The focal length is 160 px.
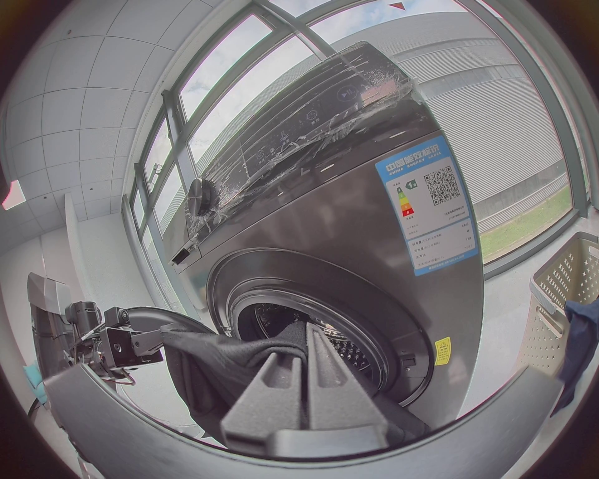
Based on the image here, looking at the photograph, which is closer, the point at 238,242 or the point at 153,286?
the point at 238,242

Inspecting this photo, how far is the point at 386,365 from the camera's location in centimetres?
18.0

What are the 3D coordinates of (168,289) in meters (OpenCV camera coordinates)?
(-2.223, 0.845, 2.203)

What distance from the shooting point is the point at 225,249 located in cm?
23.9

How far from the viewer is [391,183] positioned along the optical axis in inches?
4.85

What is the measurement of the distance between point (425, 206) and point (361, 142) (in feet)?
0.256

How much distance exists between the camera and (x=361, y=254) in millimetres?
153

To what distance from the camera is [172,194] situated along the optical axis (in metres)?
1.595

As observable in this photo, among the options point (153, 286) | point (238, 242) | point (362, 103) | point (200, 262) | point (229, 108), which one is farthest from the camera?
point (153, 286)

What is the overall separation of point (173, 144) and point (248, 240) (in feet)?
5.859

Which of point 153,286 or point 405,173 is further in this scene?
point 153,286

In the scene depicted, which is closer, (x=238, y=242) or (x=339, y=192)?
(x=339, y=192)

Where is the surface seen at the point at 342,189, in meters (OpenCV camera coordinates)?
(0.039, -0.046, 0.143)

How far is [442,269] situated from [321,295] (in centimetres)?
13.8

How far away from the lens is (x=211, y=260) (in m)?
0.270

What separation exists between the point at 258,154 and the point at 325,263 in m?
0.143

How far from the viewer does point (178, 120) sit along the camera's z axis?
1183mm

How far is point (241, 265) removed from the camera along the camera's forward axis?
0.246 metres

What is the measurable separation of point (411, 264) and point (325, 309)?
0.115 m

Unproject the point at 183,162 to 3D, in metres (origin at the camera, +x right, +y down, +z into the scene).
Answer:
(-1.113, -0.737, 1.249)

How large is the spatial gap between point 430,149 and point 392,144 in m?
0.033

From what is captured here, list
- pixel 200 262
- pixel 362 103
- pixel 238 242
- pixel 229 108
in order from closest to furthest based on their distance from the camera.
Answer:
1. pixel 362 103
2. pixel 238 242
3. pixel 200 262
4. pixel 229 108

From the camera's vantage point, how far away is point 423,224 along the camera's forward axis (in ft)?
0.393
